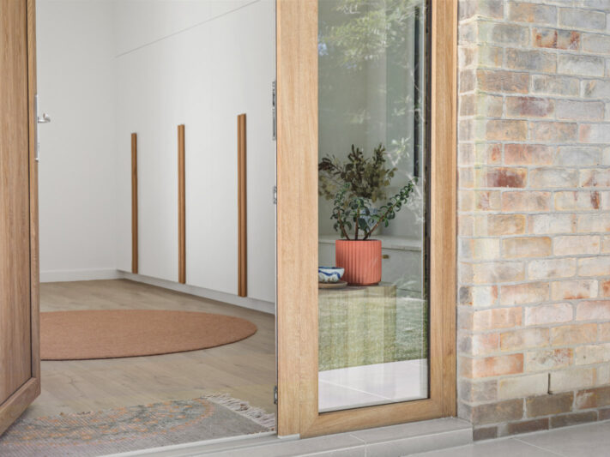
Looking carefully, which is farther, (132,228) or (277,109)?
(132,228)

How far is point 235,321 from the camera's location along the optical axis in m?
5.44

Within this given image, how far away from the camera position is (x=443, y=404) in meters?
3.06

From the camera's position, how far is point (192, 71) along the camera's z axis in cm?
655

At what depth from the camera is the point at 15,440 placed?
2.83 metres

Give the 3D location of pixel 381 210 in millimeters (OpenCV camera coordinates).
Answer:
(281, -66, 2975)

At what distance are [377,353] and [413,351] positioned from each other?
0.16 m

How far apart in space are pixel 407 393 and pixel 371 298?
1.30 ft

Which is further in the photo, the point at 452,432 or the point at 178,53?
the point at 178,53

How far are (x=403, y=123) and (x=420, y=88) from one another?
0.15 m

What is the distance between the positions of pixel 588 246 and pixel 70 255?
5.83 meters

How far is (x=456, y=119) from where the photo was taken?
9.95 ft

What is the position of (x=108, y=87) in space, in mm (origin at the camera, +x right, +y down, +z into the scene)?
(-1944, -1392, 8025)

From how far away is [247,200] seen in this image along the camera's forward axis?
5858mm

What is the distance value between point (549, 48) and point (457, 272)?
915 mm

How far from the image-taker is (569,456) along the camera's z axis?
2.77 metres

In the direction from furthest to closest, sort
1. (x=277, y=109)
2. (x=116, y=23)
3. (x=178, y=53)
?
1. (x=116, y=23)
2. (x=178, y=53)
3. (x=277, y=109)

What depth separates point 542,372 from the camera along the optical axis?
10.2ft

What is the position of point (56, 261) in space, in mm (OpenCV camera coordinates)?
(-2403, 323, 7836)

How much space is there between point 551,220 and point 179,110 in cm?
427

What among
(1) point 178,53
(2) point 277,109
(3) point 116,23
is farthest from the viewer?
(3) point 116,23

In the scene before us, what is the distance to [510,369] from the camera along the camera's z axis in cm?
304

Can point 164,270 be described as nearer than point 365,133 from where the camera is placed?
No
